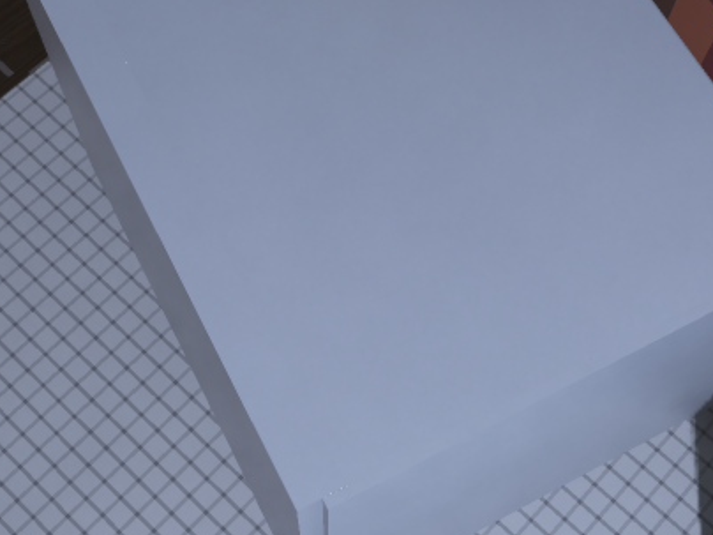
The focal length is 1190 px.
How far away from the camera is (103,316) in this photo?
1.878ft

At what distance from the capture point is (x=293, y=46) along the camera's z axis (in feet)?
1.264

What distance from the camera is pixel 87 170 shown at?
0.604m

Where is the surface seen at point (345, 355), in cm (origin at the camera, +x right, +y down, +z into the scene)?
(-0.3, 2.6, 34.4)

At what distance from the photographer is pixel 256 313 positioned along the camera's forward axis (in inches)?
13.69

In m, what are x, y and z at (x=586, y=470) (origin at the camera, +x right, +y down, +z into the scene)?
(0.105, 0.092, 0.537)

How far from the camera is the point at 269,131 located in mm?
373

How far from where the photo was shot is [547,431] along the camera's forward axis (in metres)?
0.393

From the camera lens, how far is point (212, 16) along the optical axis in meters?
0.389

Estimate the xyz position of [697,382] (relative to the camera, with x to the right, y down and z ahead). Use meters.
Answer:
(0.135, 0.045, 0.466)

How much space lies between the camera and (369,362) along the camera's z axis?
0.343 metres

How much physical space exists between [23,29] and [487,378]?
1426mm

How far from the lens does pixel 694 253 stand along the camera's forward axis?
14.11 inches
